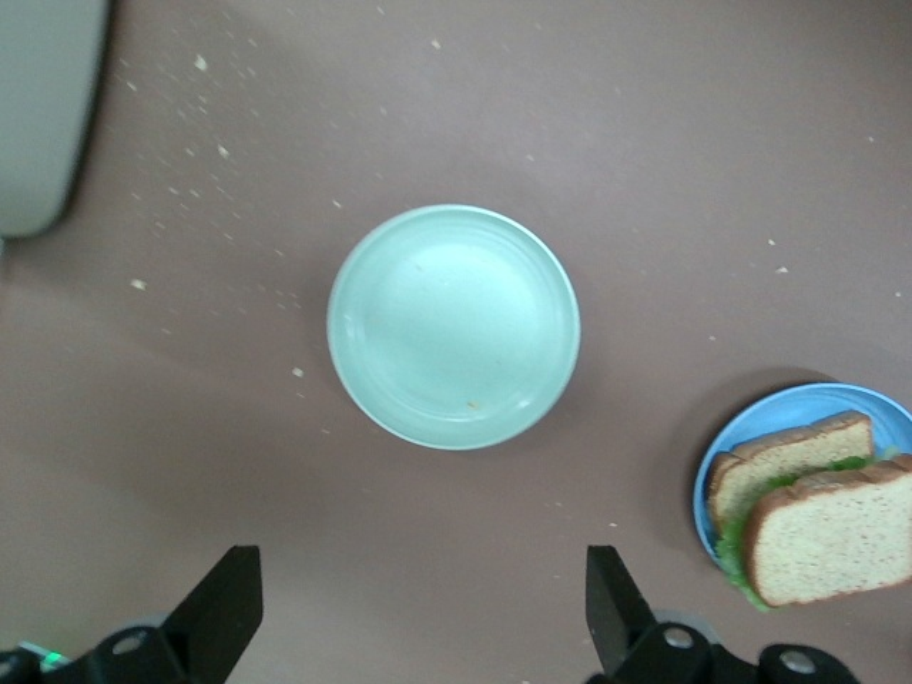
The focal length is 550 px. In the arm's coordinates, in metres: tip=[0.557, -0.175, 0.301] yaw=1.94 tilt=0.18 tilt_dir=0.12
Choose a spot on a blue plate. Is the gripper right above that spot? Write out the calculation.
Blue plate: pixel (453, 317)
Where the gripper would land: (465, 327)
Gap right in the picture ≈ -0.010 m
Gap up in the picture ≈ 0.008 m
Picture right, in the arm's axes = (cos(yaw), sin(yaw)) = (cos(1.94), sin(1.94)) = (-0.361, 0.933)
Picture up, in the arm's axes = (-sin(yaw), cos(yaw)) = (-0.933, -0.361)
Move = gap right × picture right + gap up × picture up = -0.010 × (-0.361, 0.933) + 0.008 × (-0.933, -0.361) = (-0.004, -0.012) m
Target = tip + move = (0.557, -0.175) + (-0.004, -0.012) = (0.553, -0.187) m
Length of the move = √((-0.004)² + (-0.012)²) = 0.013 m
Lined up (within 0.02 m)? 0.013 < 0.02, so yes
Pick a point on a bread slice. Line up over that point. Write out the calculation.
Bread slice: pixel (828, 535)
Where the gripper would land: (465, 327)
Gap right in the picture ≈ 0.280 m
Gap up in the picture ≈ -0.151 m
Picture right, in the arm's axes = (cos(yaw), sin(yaw)) = (cos(1.94), sin(1.94)) = (-0.361, 0.933)
Picture up, in the arm's axes = (-sin(yaw), cos(yaw)) = (-0.933, -0.361)
Move = gap right × picture right + gap up × picture up = 0.280 × (-0.361, 0.933) + (-0.151) × (-0.933, -0.361) = (0.040, 0.316) m
Target = tip + move = (0.557, -0.175) + (0.040, 0.316) = (0.597, 0.141) m
Length of the move = √(0.040² + 0.316²) = 0.319 m
Already lined up (within 0.02 m)? 0.319 ≥ 0.02, so no
